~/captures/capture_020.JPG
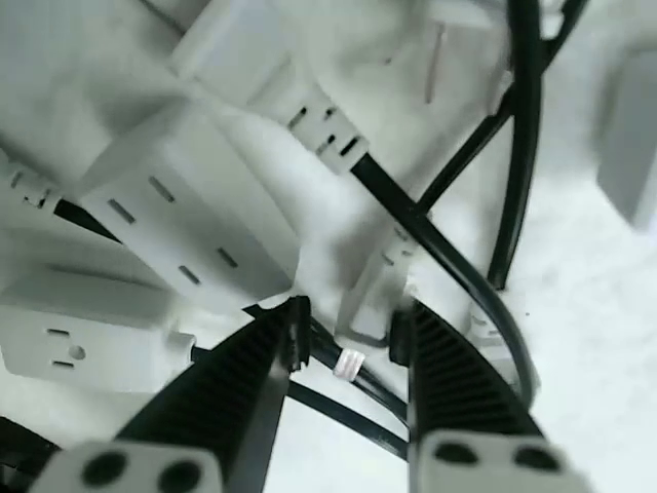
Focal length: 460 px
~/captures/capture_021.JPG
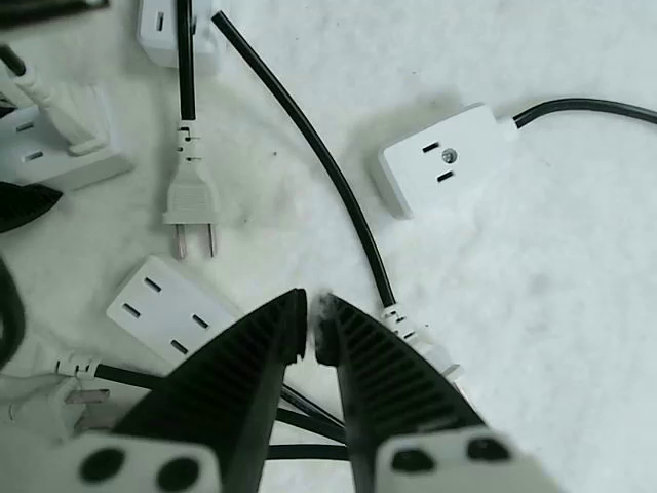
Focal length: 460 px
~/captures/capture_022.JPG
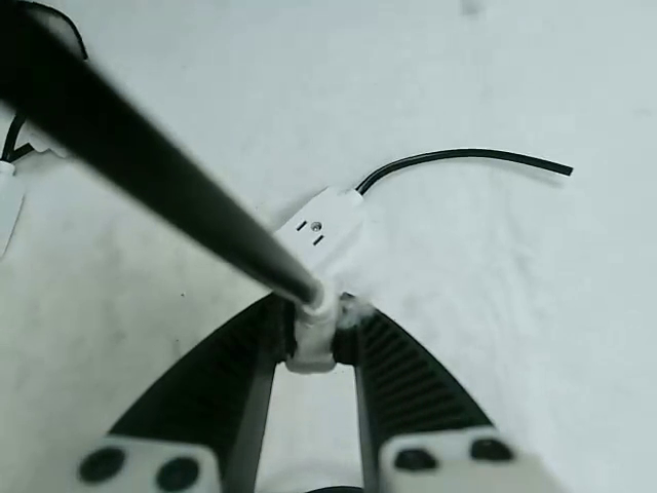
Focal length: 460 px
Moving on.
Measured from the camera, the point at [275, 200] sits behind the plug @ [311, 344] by one hundred forty-six millimetres.
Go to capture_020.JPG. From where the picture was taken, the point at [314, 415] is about one hundred seventy-eight millimetres away.
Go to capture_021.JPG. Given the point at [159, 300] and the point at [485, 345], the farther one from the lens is the point at [485, 345].
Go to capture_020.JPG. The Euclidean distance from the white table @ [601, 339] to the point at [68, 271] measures one hundred sixty-one millimetres.
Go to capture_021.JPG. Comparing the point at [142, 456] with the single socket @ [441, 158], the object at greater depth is the single socket @ [441, 158].
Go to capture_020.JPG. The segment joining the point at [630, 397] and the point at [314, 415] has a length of one hundred nine millimetres.
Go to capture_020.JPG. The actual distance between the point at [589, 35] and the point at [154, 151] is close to eighty-seven millimetres.
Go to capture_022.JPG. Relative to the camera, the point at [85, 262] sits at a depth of two hundred sixty-two millimetres.
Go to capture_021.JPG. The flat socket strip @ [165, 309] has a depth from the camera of one hundred sixty-seven millimetres.
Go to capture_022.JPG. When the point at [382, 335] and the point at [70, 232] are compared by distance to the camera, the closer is the point at [382, 335].
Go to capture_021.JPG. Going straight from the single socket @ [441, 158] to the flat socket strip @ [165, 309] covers one hundred fifteen millimetres.
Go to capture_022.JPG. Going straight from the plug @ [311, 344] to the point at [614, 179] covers two hundred twenty-two millimetres.
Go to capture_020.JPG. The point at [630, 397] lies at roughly one hundred fifty-one millimetres from the camera.
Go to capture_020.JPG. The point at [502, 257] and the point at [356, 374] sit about sixty-one millimetres from each other.
